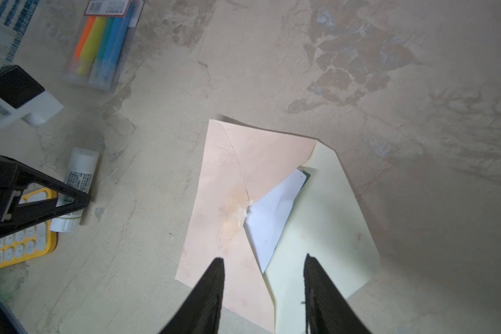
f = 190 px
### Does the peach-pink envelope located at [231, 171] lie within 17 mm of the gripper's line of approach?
No.

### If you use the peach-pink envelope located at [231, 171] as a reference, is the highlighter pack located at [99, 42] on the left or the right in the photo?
Left.

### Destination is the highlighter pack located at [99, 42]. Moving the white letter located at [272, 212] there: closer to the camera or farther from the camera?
Farther.

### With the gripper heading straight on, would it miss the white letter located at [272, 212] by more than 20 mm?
Yes.

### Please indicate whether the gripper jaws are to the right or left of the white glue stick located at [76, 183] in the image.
Right.

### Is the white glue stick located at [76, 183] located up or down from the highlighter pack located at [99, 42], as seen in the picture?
Down.

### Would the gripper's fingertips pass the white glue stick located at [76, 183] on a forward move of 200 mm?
Yes.

